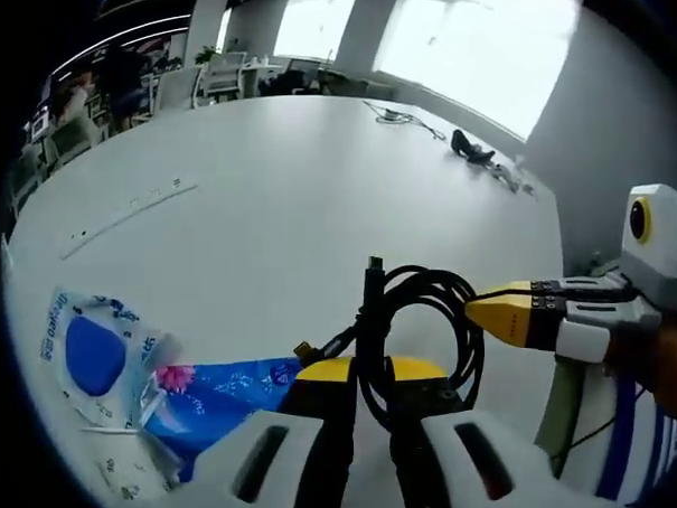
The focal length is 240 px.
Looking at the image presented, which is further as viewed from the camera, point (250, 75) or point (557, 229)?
point (250, 75)

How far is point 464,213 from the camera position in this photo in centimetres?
41.8

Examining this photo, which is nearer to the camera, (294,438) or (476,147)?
(294,438)

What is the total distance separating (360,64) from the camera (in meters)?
2.020

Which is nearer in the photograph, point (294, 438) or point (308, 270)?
point (294, 438)

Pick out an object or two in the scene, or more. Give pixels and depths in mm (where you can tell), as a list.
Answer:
- pale strip (128,213)
- tabletop (285,182): 359 mm
- blue-printed plastic packet (106,367)

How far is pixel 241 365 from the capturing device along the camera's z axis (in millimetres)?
165

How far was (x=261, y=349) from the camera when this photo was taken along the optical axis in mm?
183

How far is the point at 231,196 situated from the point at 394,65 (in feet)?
8.151

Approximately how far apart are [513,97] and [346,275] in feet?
7.130

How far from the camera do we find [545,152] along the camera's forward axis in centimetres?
122.8

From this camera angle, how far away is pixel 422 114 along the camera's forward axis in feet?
3.950

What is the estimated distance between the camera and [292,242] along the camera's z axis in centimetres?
27.5

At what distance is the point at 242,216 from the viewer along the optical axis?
289 mm

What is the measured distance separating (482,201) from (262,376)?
566mm

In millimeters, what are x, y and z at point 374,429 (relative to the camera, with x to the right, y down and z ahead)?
(25, 141, 151)

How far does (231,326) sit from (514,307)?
0.715 ft

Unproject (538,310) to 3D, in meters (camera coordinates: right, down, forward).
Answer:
(0.109, 0.031, 0.092)
